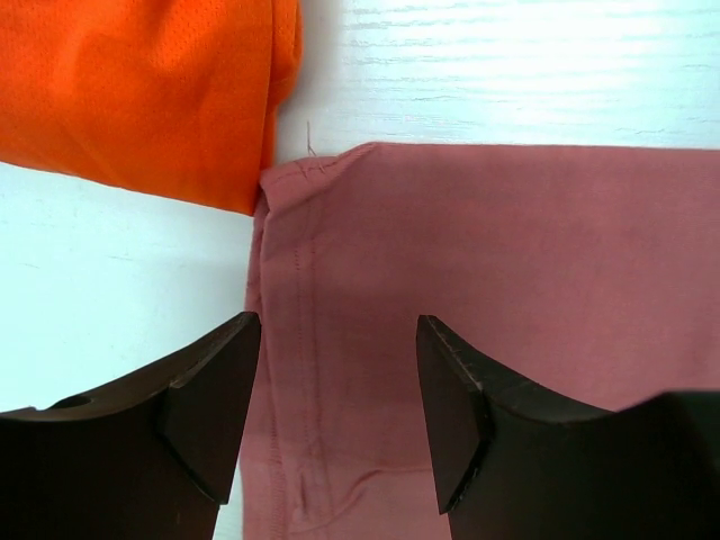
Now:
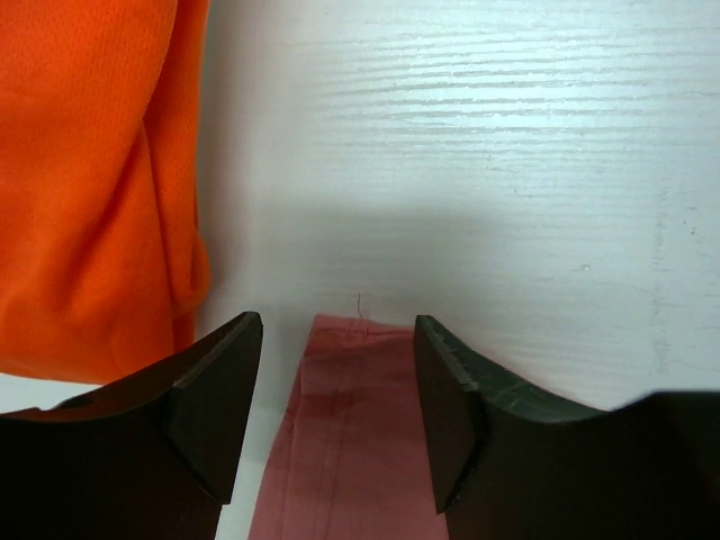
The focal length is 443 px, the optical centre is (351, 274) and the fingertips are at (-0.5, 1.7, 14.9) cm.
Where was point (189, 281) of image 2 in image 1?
[293, 42]
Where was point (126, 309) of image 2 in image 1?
[225, 58]
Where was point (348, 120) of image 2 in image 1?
out of view
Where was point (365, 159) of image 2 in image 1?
out of view
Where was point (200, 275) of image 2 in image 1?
[299, 44]
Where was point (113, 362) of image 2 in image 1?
[197, 146]
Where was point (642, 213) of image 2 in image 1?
out of view
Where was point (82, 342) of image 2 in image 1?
[171, 100]
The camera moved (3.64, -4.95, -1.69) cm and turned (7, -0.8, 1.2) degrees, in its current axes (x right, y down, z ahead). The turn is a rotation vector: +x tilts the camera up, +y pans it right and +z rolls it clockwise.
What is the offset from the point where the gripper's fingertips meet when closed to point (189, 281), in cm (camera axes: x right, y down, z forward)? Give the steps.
Same point in image 1: (293, 42)
Lens distortion: small
Without the rotation = (293, 42) rotated by (-7, 0.8, -1.2) degrees = (298, 109)
Disparity in y = 109 - 281 = -172 px
Pixels from centre = 109 - 274 = -165 px
Depth = (focal length * move down - pixels from centre * move ahead) / disparity = (443 * (-4.95) - (-165) * (-1.69)) / (-172) = (-2192.85 - 278.85) / (-172) = -2471.7 / (-172) = 14.4 cm
Right of the camera = (x - centre x) * depth / focal length = (189 - 351) * 14.4 / 443 = -5.3 cm
Down from the camera = (y - centre y) * depth / focal length = (281 - 274) * 14.4 / 443 = 0.2 cm
From the fingertips = (right, down, depth) - fingertips = (-5.3, 0.2, 14.4) - (-0.5, 1.7, 14.9) = (-4.8, -1.5, -0.5) cm
Would closing now pinch that exact spot? maybe
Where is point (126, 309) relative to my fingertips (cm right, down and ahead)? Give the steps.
Same point in image 1: (225, 58)
Lens distortion: small
Without the rotation = (225, 58) rotated by (-7, 0.8, -1.2) degrees = (234, 125)
Disparity in y = 125 - 309 = -184 px
Pixels from centre = 125 - 274 = -149 px
Depth = (focal length * move down - pixels from centre * move ahead) / disparity = (443 * (-4.95) - (-149) * (-1.69)) / (-184) = (-2192.85 - 251.81) / (-184) = -2444.66 / (-184) = 13.3 cm
Right of the camera = (x - centre x) * depth / focal length = (126 - 351) * 13.3 / 443 = -6.8 cm
Down from the camera = (y - centre y) * depth / focal length = (309 - 274) * 13.3 / 443 = 1.1 cm
From the fingertips = (right, down, depth) - fingertips = (-6.8, 1.1, 13.3) - (-0.5, 1.7, 14.9) = (-6.3, -0.6, -1.6) cm
Would closing now pinch that exact spot? no
